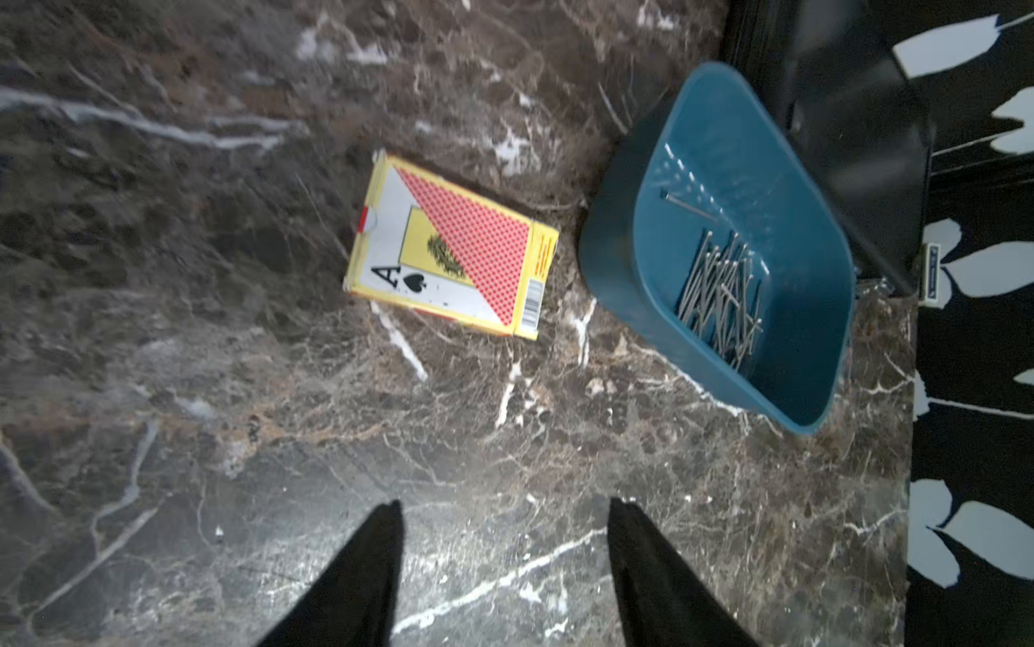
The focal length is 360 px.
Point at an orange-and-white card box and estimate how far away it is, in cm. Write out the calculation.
Pixel: (450, 254)
Opposite edges: (361, 220), (548, 273)
Apparent size = sqrt((548 - 361)^2 + (273 - 220)^2) = 194 px
Actual size: about 10.4 cm
Depth = focal length * actual size / apparent size = 360 * 10.4 / 194 = 19.3 cm
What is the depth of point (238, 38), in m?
0.165
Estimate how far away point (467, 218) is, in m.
0.196
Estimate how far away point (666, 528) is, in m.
0.290
